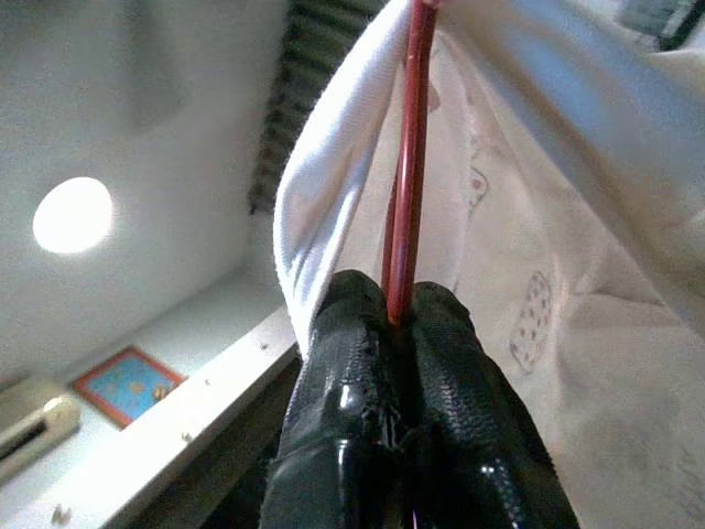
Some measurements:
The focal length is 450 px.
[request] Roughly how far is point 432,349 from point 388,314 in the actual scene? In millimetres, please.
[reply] 15
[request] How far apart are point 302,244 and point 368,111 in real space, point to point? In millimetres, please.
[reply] 31
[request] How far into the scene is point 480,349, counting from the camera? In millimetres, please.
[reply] 70
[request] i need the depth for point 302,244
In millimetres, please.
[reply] 95
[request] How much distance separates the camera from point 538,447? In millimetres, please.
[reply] 61
